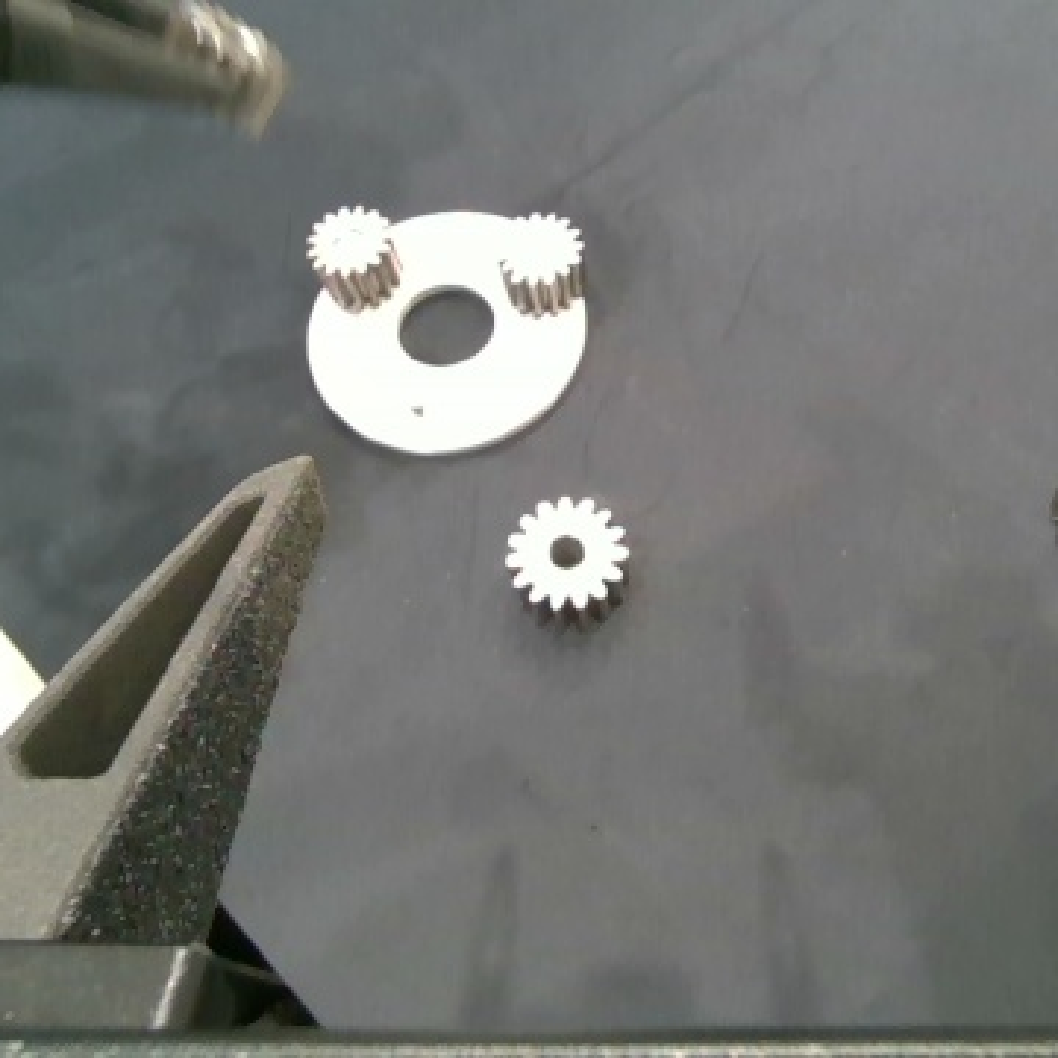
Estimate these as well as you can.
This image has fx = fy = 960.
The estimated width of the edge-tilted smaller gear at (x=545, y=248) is 38 mm.
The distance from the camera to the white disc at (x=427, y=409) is 454 mm.
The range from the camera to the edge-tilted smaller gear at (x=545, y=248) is 449 mm.
